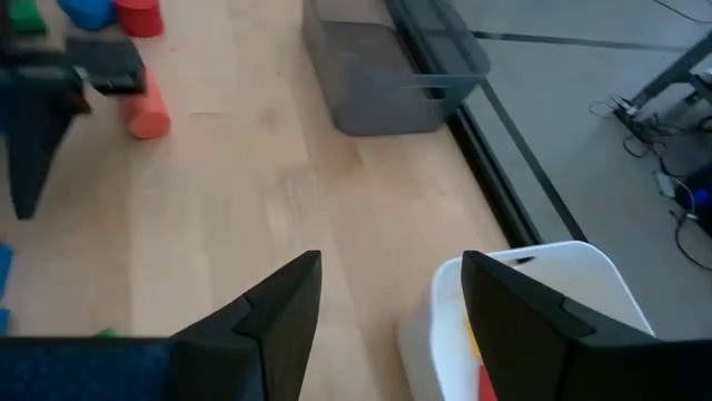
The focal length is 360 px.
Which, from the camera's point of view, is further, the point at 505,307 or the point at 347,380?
the point at 347,380

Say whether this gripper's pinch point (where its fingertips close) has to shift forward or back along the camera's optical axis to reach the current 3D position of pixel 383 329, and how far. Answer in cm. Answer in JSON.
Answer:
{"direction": "forward", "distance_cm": 15.0}

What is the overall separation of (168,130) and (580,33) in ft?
10.003

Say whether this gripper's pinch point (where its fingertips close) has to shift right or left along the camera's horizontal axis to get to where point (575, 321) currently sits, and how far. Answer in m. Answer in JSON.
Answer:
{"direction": "right", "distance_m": 0.028}

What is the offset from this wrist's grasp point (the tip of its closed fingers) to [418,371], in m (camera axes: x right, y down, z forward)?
(0.027, 0.087, 0.115)

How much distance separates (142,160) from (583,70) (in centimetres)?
274.0

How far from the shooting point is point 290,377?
75mm

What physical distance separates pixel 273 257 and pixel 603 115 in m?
2.437

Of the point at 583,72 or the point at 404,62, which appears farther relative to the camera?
the point at 583,72

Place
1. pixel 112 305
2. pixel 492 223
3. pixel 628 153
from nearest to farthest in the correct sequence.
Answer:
1. pixel 112 305
2. pixel 492 223
3. pixel 628 153

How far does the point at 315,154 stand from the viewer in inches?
12.83

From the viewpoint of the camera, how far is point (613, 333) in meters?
0.059

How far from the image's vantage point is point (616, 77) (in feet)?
7.797

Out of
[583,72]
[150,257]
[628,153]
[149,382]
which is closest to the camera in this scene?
[149,382]

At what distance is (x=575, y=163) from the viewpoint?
5.936ft

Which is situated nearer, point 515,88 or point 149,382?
point 149,382

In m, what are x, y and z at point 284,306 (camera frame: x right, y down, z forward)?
(-0.015, 0.020, 0.070)

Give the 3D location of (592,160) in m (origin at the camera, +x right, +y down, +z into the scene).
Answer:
(1.209, -0.212, 1.852)

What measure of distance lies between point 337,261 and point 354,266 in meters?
0.014

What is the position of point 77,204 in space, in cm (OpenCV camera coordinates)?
(-19.7, 0.2, 24.9)

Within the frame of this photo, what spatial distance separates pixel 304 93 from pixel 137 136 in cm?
15.4

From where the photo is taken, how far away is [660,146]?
196.3cm

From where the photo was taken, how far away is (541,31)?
2.428 m

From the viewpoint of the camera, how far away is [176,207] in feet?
0.874

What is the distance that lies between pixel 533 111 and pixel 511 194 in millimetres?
1870

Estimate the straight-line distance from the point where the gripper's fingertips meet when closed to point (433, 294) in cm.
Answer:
9.8

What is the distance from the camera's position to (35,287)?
21.7 centimetres
